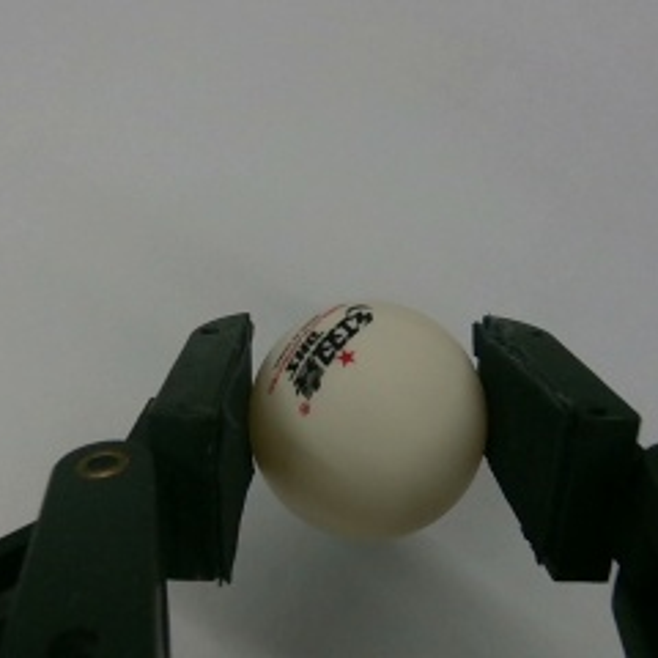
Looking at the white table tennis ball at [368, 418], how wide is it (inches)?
1.4 in.
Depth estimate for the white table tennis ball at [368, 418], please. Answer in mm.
81 mm.
